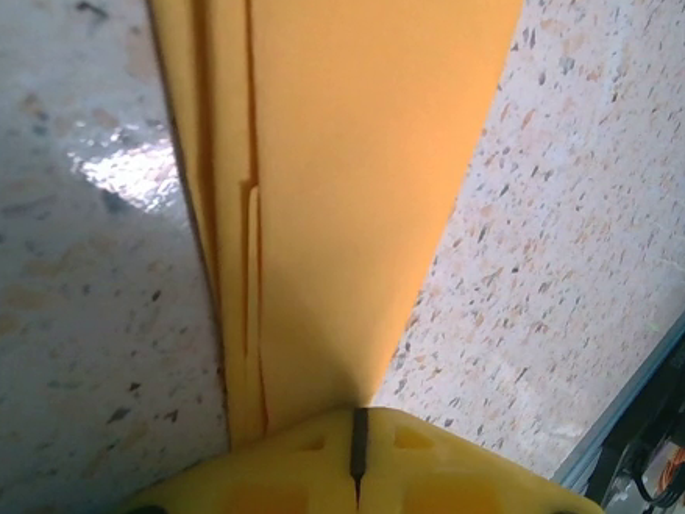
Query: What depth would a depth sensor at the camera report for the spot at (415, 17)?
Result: Approximately 6.6 centimetres.
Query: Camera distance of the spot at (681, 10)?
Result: Approximately 12.8 centimetres.
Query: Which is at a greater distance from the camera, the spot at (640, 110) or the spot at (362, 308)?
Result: The spot at (640, 110).
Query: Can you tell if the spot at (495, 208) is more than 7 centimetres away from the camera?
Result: Yes.
